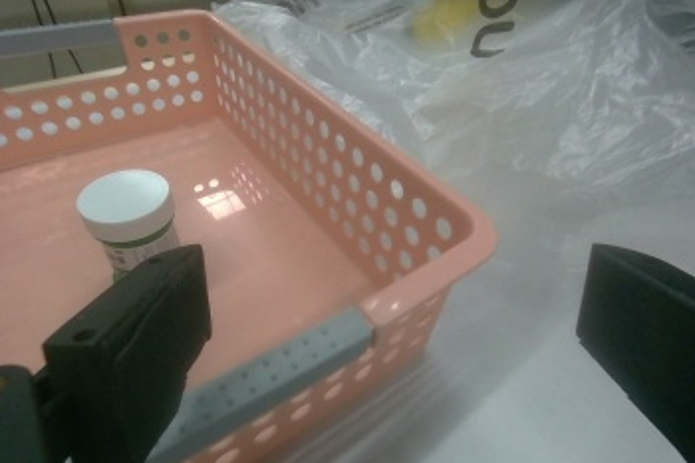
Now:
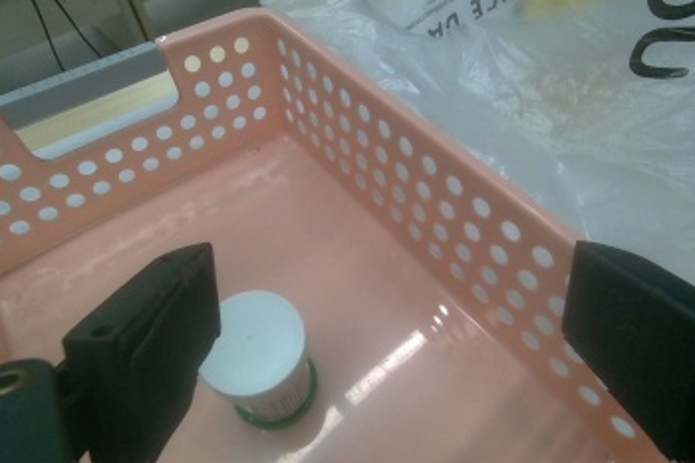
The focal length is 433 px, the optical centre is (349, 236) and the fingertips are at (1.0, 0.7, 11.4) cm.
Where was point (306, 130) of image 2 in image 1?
[236, 113]
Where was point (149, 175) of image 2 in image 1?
[94, 128]
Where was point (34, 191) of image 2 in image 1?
out of view
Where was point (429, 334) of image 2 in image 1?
[293, 251]
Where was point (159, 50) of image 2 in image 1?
[113, 25]
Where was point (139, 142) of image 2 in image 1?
[88, 95]
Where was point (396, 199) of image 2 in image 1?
[293, 159]
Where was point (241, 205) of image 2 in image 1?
[167, 160]
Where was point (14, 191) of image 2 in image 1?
out of view
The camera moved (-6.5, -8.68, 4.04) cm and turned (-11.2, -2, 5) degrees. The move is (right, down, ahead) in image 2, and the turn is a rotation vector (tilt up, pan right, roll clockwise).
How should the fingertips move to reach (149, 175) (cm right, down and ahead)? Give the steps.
Same point in image 1: (94, 128)
Lens distortion: small
With the camera's turn undone = (94, 128) rotated by (11.2, 2, -5) degrees = (86, 60)
Parallax in y = 60 - 175 = -115 px
Pixels from centre = 60 - 236 = -176 px
Depth = (focal length * move down - pixels from centre * move ahead) / parallax = (433 * (-8.68) - (-176) * 4.04) / (-115) = (-3758.44 - (-711.04)) / (-115) = -3047.4 / (-115) = 26.5 cm
Right of the camera = (x - centre x) * depth / focal length = (149 - 349) * 26.5 / 433 = -12.2 cm
Down from the camera = (y - centre y) * depth / focal length = (175 - 236) * 26.5 / 433 = -3.7 cm
Offset = (right, down, depth) - fingertips = (-12.2, -3.7, 26.5) - (1.0, 0.7, 11.4) = (-13.2, -4.4, 15.1) cm
Is that point where the fingertips would close? no
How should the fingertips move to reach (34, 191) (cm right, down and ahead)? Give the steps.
Same point in image 1: out of view, so can't triangulate
Depth by eye ~ 22.6 cm
Right of the camera ~ -16.7 cm
Down from the camera ~ -2.4 cm
Offset = (right, down, depth) - fingertips = (-16.7, -2.4, 22.6) - (1.0, 0.7, 11.4) = (-17.7, -3.1, 11.2) cm
Is that point where the fingertips would close? no
